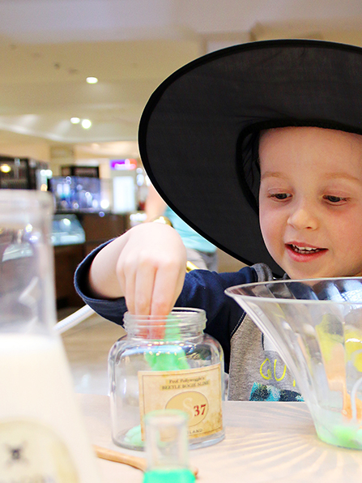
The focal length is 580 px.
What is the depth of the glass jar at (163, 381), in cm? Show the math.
Edge pixels: (192, 308), (192, 446)
Real span ≈ 13.2 cm
Span in the image = 446 - 308 = 138 px
Distance = focal length × real span / span in the image = 580 × 13.2 / 138 = 55.5 cm
